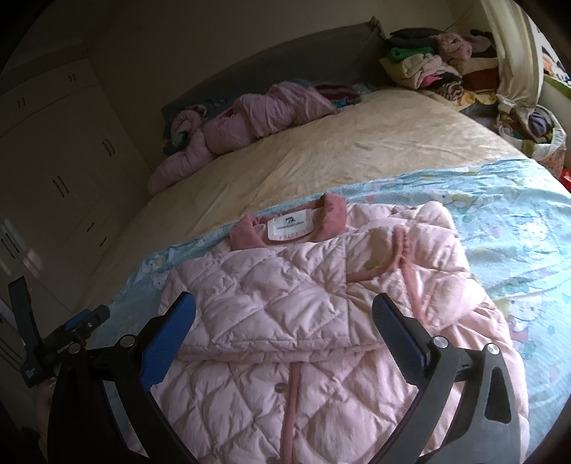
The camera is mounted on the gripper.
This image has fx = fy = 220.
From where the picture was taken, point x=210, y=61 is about 59 inches away.
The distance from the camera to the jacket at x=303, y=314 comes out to 9 inches.
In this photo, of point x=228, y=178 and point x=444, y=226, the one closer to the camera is point x=444, y=226.
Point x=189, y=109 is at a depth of 51 inches.
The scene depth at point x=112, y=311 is 20 inches.
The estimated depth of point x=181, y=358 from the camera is 11 inches.
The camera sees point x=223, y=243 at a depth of 18 inches.
